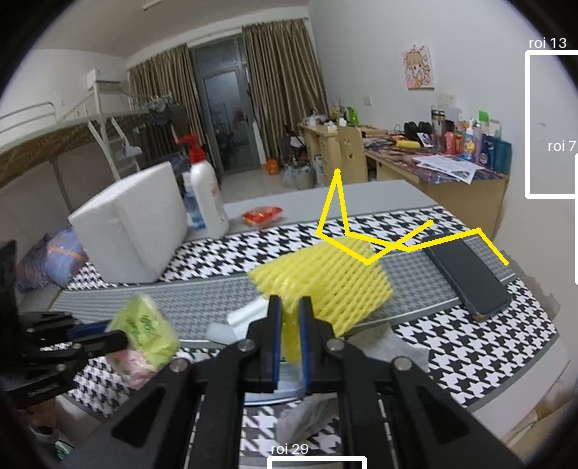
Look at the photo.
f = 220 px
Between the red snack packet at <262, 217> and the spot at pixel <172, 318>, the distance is 23.7 centimetres.
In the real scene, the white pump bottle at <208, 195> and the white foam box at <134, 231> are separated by 14.3 centimetres, point to point.
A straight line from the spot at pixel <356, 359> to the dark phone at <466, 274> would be 25.1 centimetres long.
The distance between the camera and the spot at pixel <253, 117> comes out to 332.5 centimetres.
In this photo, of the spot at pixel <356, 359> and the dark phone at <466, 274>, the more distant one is the dark phone at <466, 274>.
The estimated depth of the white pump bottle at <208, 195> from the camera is 36.1 centimetres.
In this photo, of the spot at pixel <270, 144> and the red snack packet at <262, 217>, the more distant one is the spot at pixel <270, 144>.
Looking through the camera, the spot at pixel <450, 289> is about 22.2 centimetres away.
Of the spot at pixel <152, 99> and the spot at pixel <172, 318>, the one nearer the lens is the spot at pixel <172, 318>.
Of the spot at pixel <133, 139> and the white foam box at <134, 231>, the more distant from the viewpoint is the spot at pixel <133, 139>.
